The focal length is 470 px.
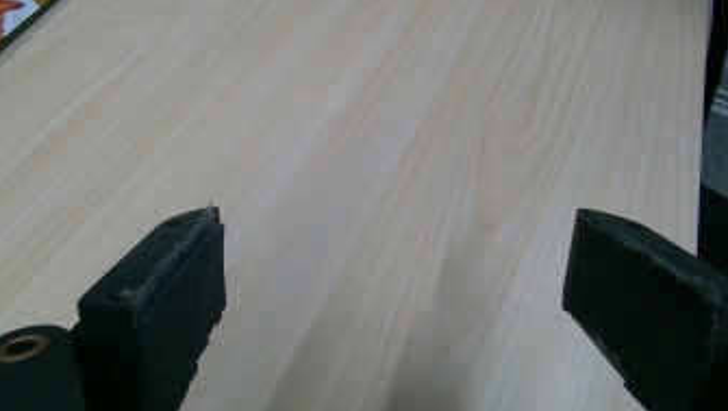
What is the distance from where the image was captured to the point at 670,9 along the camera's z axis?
0.244 meters

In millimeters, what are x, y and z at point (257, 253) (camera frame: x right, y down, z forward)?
(-34, 15, 149)

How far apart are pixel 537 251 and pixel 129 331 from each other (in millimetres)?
131

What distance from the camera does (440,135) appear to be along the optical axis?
18.3 centimetres

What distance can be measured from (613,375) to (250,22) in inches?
7.68

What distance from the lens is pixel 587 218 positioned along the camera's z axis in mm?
91

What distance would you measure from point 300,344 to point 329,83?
10.8 centimetres

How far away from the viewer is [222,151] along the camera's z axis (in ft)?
0.559

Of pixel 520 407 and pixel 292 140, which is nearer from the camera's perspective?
pixel 520 407

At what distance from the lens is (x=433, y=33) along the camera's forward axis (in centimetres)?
21.7

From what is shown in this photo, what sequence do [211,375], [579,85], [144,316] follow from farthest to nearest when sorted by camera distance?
[579,85] → [211,375] → [144,316]

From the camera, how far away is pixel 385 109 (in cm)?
18.8

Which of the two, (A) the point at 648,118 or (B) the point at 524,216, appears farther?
(A) the point at 648,118

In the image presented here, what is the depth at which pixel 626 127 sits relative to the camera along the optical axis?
19.4cm

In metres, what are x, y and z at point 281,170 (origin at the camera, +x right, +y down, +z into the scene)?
(-0.030, -0.012, 0.168)

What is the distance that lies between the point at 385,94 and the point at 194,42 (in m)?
0.086

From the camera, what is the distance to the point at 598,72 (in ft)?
0.694

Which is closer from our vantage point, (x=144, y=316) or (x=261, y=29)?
(x=144, y=316)

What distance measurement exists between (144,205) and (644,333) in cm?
14.4

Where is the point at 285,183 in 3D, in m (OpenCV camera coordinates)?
(-0.028, -0.008, 0.165)

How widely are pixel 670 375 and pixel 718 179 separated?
1.225 m

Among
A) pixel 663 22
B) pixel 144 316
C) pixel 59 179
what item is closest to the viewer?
pixel 144 316

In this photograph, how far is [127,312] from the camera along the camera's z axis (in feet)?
0.205
